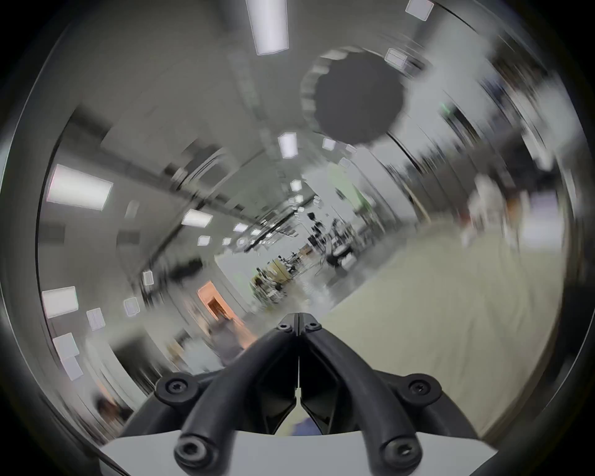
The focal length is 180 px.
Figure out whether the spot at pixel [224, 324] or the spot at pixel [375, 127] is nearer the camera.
The spot at pixel [375, 127] is the nearer one.

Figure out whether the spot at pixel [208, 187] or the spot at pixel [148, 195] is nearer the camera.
The spot at pixel [208, 187] is the nearer one.

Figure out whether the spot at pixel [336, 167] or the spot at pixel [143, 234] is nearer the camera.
The spot at pixel [336, 167] is the nearer one.

